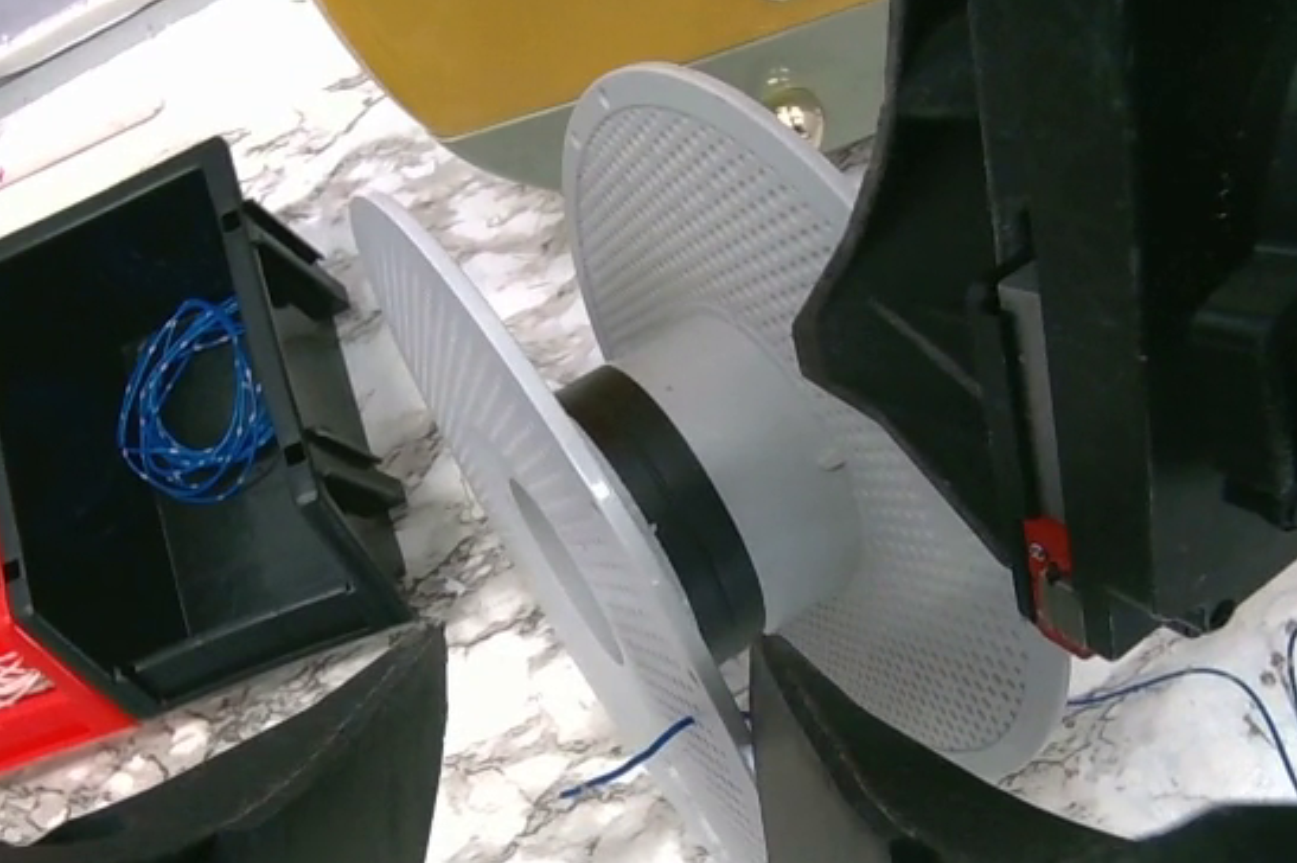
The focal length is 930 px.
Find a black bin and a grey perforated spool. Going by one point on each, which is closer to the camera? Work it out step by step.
Black bin: at (169, 601), depth ≈ 38.4 cm
Grey perforated spool: at (703, 209), depth ≈ 18.9 cm
Comparison: 18.9 < 38.4
Closer to the camera: grey perforated spool
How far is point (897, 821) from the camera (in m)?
0.075
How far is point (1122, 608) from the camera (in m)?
0.099
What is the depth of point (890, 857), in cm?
6.4
